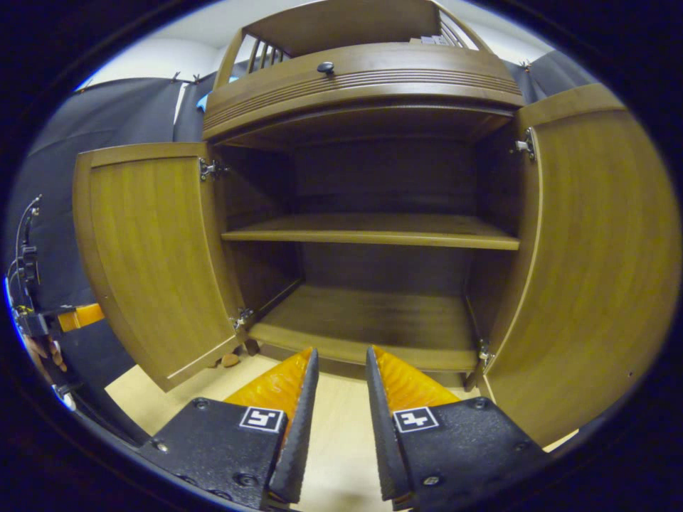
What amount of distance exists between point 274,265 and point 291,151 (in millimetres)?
353

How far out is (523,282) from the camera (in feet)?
0.748

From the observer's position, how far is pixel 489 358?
0.973 feet

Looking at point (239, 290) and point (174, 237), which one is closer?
point (174, 237)

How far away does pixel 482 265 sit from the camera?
1.469 ft

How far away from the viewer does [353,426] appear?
33.2 cm

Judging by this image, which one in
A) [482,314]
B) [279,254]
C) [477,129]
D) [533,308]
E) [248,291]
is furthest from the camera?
[279,254]

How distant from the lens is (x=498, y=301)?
31.5 centimetres

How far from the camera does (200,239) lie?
0.360 metres

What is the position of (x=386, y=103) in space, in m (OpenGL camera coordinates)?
(0.060, 0.233, -0.237)

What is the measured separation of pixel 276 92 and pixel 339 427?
2.265 ft

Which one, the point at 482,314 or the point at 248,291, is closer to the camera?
the point at 482,314

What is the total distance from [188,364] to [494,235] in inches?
23.81

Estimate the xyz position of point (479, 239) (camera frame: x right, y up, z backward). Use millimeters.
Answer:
(179, 26, -256)

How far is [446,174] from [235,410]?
1.932ft

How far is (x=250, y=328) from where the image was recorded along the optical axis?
51.1 cm

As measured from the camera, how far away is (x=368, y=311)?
59.6cm

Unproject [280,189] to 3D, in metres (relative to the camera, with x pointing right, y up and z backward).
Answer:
(-0.155, 0.194, -0.548)

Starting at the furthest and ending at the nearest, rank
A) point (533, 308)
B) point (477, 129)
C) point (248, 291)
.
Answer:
1. point (248, 291)
2. point (477, 129)
3. point (533, 308)

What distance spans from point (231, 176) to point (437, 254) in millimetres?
555

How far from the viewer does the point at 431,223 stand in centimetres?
36.7

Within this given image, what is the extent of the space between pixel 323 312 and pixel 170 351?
15.99 inches

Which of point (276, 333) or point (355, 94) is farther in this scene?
point (276, 333)
